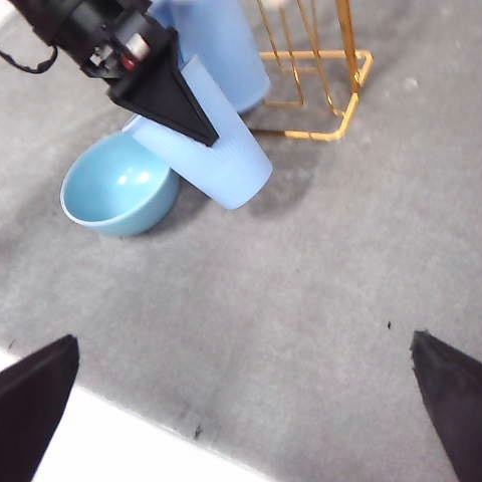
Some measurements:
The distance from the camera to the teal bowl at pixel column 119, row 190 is 19 inches.
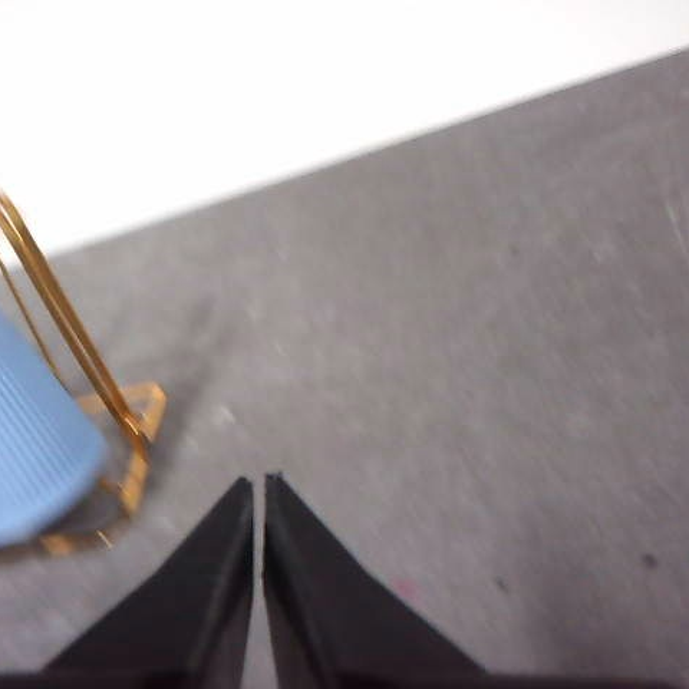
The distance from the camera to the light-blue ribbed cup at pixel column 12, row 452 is 12 inches.
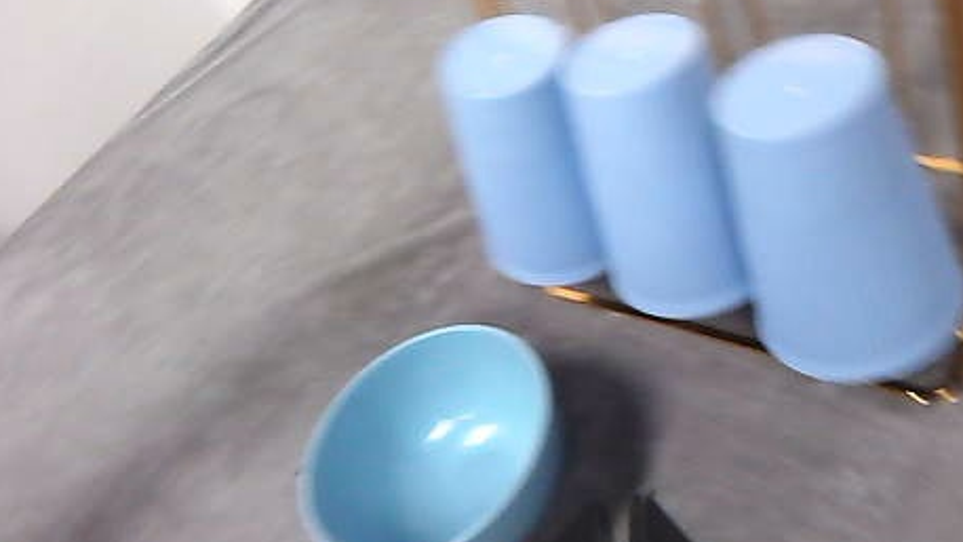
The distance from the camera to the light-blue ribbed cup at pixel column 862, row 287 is 13 inches.
